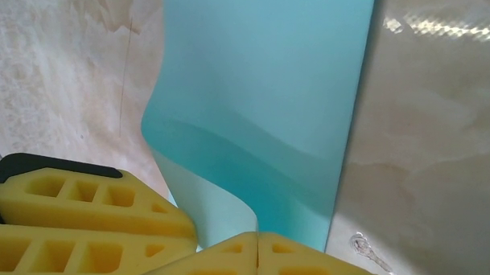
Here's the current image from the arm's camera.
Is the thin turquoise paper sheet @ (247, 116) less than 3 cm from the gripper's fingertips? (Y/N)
N
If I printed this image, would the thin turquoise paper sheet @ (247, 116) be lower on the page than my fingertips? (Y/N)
N
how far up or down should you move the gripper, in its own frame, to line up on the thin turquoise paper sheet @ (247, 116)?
up: 2.5 cm
